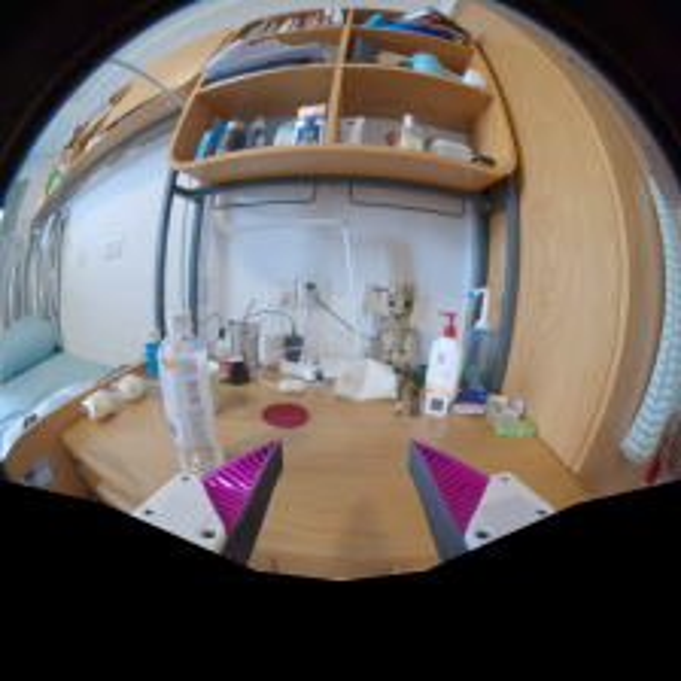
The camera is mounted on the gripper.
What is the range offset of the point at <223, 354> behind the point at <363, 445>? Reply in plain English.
From the viewpoint, the point at <223, 354> is farther than the point at <363, 445> by approximately 326 millimetres.
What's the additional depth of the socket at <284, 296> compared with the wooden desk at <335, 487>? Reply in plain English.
In this image, the socket at <284, 296> is behind the wooden desk at <335, 487> by roughly 443 millimetres.
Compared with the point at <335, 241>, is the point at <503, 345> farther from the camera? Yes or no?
no
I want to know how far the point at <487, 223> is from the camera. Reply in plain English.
The point at <487, 223> appears at a camera distance of 621 millimetres.
